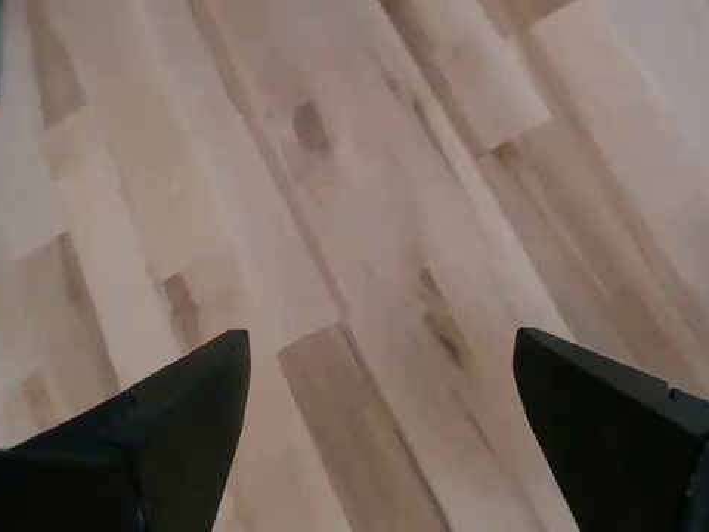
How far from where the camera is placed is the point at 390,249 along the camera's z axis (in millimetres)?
241

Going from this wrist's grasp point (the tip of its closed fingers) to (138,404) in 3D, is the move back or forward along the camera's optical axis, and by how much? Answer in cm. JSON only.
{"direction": "back", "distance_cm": 4.2}

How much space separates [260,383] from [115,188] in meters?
0.143

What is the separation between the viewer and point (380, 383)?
232 mm

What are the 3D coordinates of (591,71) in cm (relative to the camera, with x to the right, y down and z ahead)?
(11.6, -9.5, 23.6)

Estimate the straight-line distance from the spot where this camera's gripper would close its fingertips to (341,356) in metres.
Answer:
0.131

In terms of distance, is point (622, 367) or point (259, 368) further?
point (259, 368)

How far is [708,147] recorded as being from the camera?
0.222 metres

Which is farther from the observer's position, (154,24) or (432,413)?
(154,24)

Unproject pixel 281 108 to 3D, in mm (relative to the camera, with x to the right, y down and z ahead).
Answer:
(-40, -87, 264)

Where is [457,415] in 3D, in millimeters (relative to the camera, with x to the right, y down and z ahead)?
(48, 70, 223)

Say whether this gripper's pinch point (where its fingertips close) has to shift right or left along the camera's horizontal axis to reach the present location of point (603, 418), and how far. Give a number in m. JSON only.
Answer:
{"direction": "right", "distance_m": 0.031}

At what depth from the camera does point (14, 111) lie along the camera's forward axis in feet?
0.981

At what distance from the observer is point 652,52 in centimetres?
23.2

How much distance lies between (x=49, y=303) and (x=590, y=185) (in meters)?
0.298

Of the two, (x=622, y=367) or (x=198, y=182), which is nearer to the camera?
(x=622, y=367)

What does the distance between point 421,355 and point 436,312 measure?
0.071 ft

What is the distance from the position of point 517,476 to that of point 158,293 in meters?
0.202

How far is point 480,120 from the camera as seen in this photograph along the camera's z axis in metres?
0.243

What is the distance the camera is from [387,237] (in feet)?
0.794

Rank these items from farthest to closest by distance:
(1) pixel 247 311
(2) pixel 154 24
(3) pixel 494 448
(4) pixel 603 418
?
(2) pixel 154 24, (1) pixel 247 311, (3) pixel 494 448, (4) pixel 603 418

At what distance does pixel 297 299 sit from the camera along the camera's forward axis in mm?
246

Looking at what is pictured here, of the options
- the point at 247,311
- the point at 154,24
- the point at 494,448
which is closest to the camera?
the point at 494,448

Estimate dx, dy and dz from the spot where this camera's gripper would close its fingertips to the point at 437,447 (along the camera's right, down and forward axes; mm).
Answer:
(31, 65, 113)

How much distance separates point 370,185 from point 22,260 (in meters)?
0.212

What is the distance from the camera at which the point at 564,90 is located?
0.237 metres

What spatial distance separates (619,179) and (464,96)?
0.277ft
